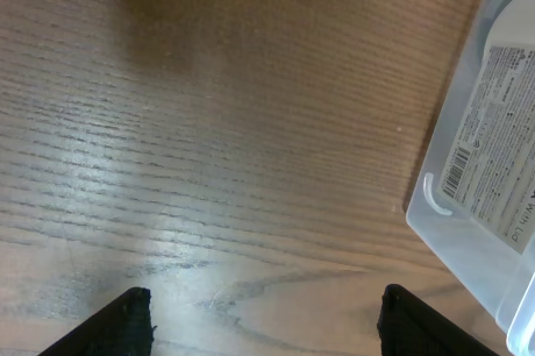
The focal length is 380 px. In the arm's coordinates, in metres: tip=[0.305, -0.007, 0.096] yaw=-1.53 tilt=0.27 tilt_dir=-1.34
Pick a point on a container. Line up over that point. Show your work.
Container: pixel (516, 212)
Where the gripper would land: (204, 157)
Gap right in the image ≈ 0.108 m
Gap up in the image ≈ 0.001 m
Image right, in the arm's axes = (cos(yaw), sin(yaw)) = (cos(-1.53), sin(-1.53)) = (0.041, -0.999)
Image up, in the arm's axes = (-sin(yaw), cos(yaw)) = (0.999, 0.041)
Move = gap right × image right + gap up × image up = 0.108 × (0.041, -0.999) + 0.001 × (0.999, 0.041) = (0.005, -0.108) m
Target = tip + move = (0.305, -0.007) + (0.005, -0.108) = (0.310, -0.115) m
Distance to move = √(0.005² + (-0.108)²) = 0.108 m
Lined up already (within 0.02 m)? 0.108 ≥ 0.02, so no
